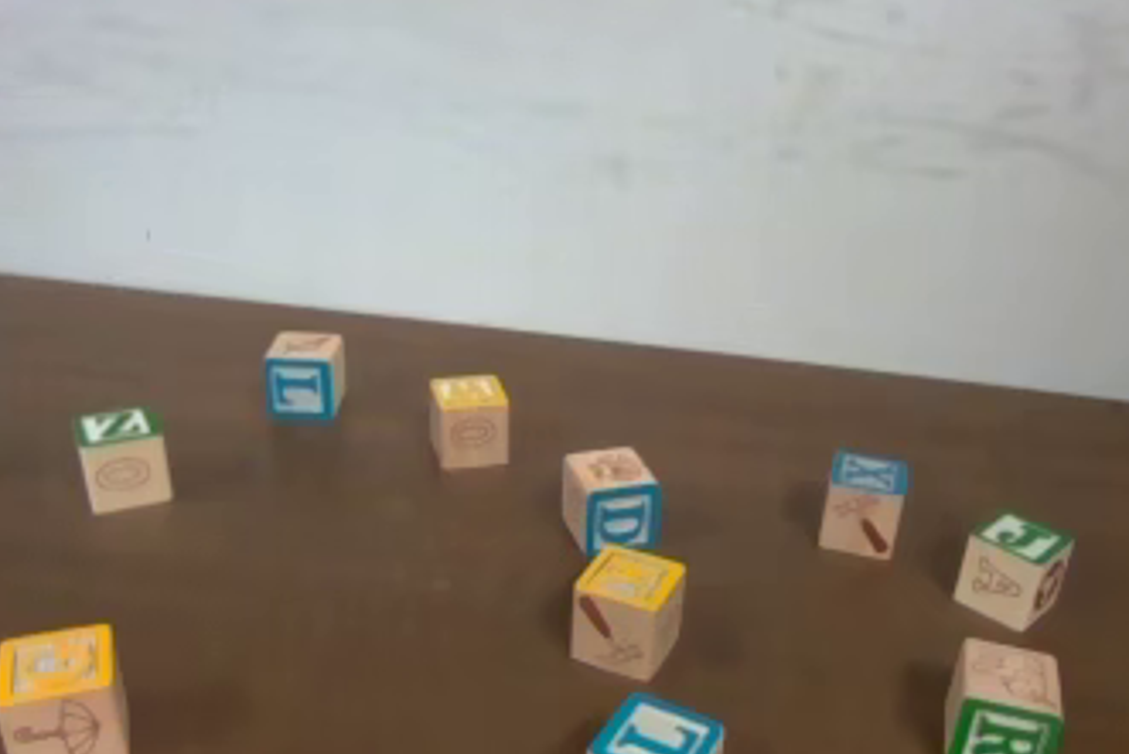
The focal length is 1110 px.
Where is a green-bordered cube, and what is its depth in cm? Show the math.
Location: (1021, 551)
Edges: (997, 620), (1029, 522)
Span in the image = √((1029 − 997)² + (620 − 522)²) = 103 px
Real span ≈ 4.0 cm
Distance = focal length × real span / span in the image = 1110 × 4.0 / 103 = 43.1 cm
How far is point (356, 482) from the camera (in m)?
0.48
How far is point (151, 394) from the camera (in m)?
0.54
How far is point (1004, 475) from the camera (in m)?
0.53
